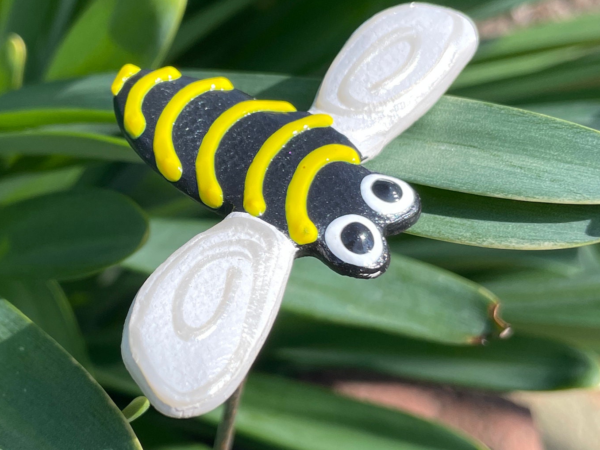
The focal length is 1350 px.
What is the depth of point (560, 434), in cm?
50.6
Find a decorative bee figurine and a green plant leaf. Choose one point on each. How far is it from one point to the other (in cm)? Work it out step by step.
Decorative bee figurine: pixel (273, 194), depth ≈ 23.7 cm
Green plant leaf: pixel (498, 149), depth ≈ 26.4 cm
Offset across the image ≈ 4.7 cm
Depth offset = 26.4 − 23.7 = 2.7 cm
Total distance = √(offset across the image² + depth offset²) = √(4.7² + 2.7²) = 5.4 cm
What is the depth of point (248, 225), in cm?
23.4
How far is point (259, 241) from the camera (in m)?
0.232
